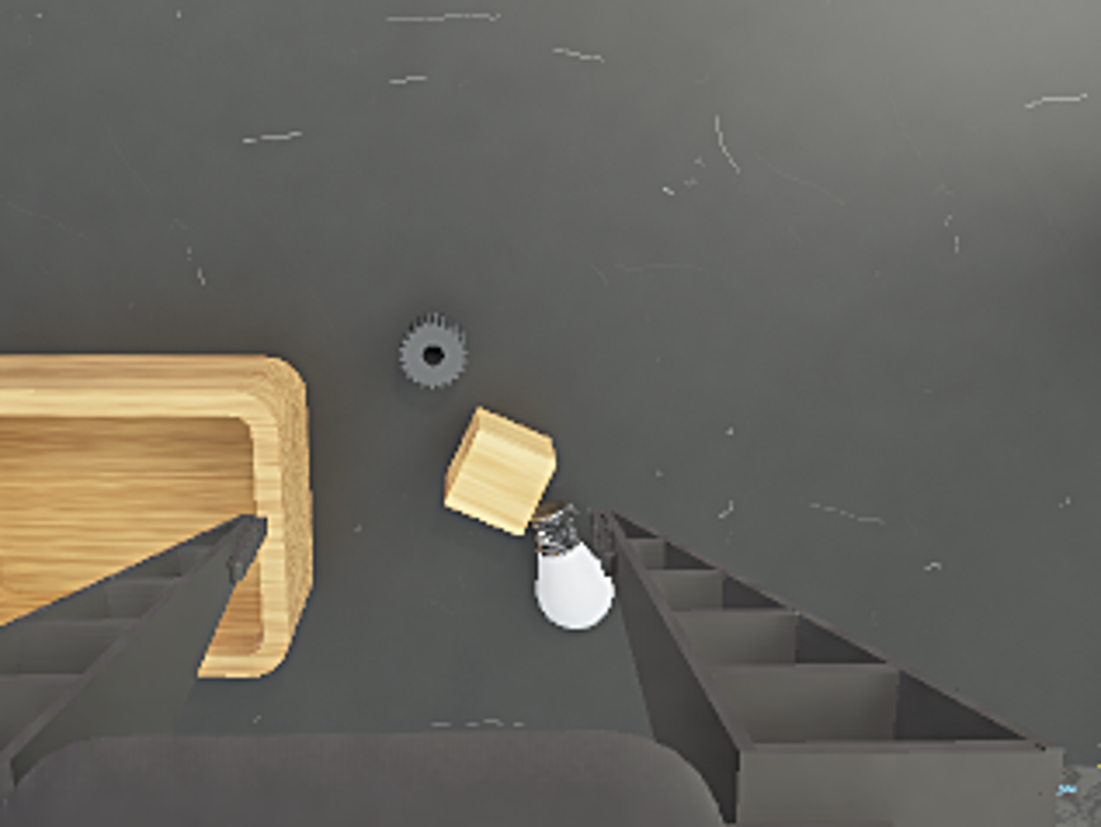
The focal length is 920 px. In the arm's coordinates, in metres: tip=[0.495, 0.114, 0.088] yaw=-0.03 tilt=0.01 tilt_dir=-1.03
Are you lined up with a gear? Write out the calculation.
Gear: pixel (432, 363)
Going straight down, the gripper lands at: (443, 383)
Gap right in the picture ≈ -0.003 m
Gap up in the picture ≈ 0.005 m
Picture right, in the arm's axes = (cos(yaw), sin(yaw)) = (cos(-0.03), sin(-0.03)) = (1.000, -0.030)
Picture up, in the arm's axes = (-sin(yaw), cos(yaw)) = (0.030, 1.000)
Move = gap right × picture right + gap up × picture up = -0.003 × (1.000, -0.030) + 0.005 × (0.030, 1.000) = (-0.003, 0.005) m
Goal = tip + move = (0.495, 0.114) + (-0.003, 0.005) = (0.492, 0.119) m
Distance to move = √((-0.003)² + 0.005²) = 0.006 m
Lined up (within 0.02 m)? 0.006 < 0.02, so yes
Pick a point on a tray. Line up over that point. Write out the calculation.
Tray: pixel (95, 488)
Going straight down, the gripper lands at: (443, 383)
Gap right in the picture ≈ -0.116 m
Gap up in the picture ≈ -0.036 m
Picture right, in the arm's axes = (cos(yaw), sin(yaw)) = (cos(-0.03), sin(-0.03)) = (1.000, -0.030)
Picture up, in the arm's axes = (-sin(yaw), cos(yaw)) = (0.030, 1.000)
Move = gap right × picture right + gap up × picture up = -0.116 × (1.000, -0.030) + (-0.036) × (0.030, 1.000) = (-0.117, -0.033) m
Goal = tip + move = (0.495, 0.114) + (-0.117, -0.033) = (0.378, 0.081) m
Distance to move = √((-0.117)² + (-0.033)²) = 0.122 m
Already lined up (within 0.02 m)? 0.122 ≥ 0.02, so no
